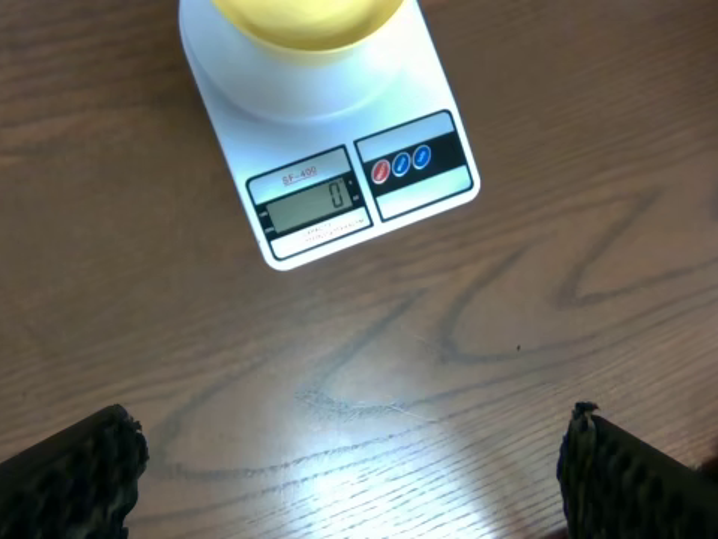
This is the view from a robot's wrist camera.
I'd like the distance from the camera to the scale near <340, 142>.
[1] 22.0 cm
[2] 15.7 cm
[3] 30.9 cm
[3] 30.9 cm

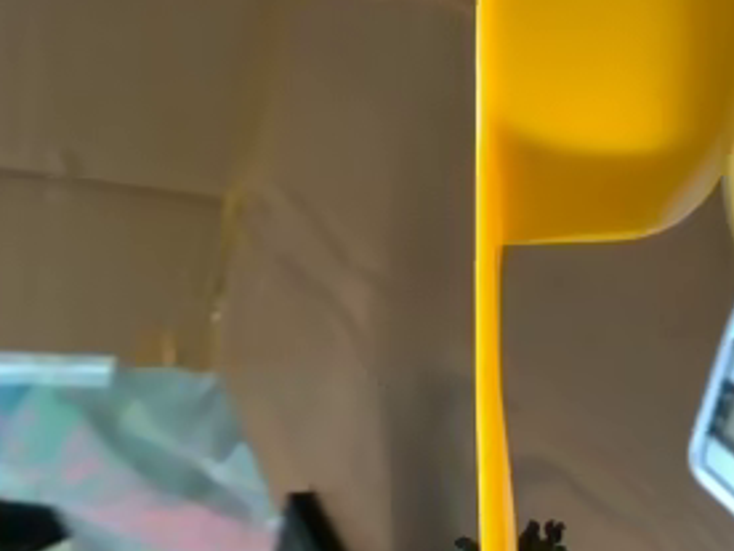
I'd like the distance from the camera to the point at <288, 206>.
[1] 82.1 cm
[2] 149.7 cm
[1] 82.1 cm

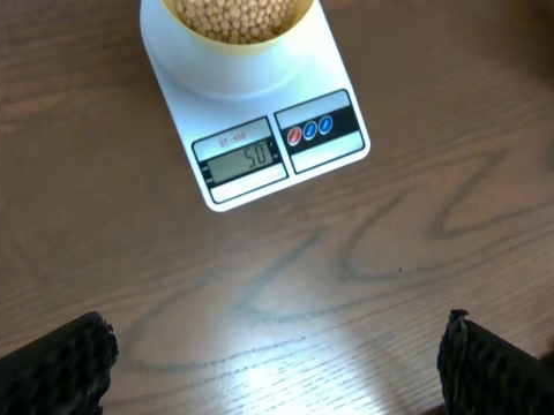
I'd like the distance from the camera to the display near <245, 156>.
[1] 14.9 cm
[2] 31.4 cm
[2] 31.4 cm

